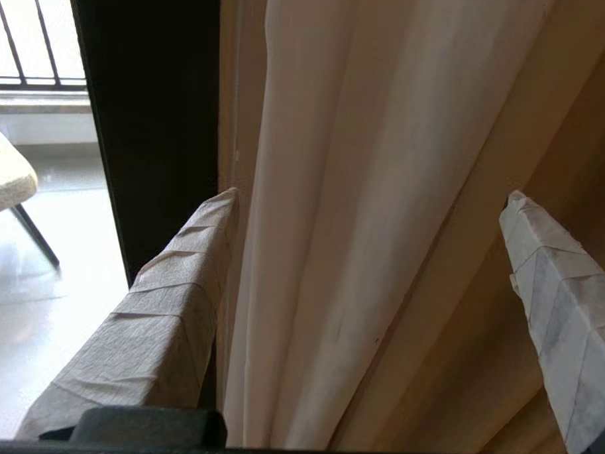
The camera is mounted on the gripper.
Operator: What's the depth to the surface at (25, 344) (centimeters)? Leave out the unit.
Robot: 137.5
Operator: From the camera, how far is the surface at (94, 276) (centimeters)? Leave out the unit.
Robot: 156.8
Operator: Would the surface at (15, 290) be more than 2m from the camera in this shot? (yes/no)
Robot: no
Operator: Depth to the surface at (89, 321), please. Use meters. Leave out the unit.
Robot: 1.441
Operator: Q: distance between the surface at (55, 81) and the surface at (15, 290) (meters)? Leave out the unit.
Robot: 0.904
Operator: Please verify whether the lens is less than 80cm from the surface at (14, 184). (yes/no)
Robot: no
